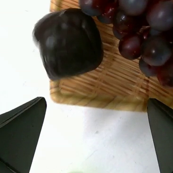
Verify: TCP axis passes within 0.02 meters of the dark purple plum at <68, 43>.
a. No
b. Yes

a

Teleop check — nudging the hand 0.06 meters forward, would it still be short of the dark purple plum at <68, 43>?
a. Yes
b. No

b

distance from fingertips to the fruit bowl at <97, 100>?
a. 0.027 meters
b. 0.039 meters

b

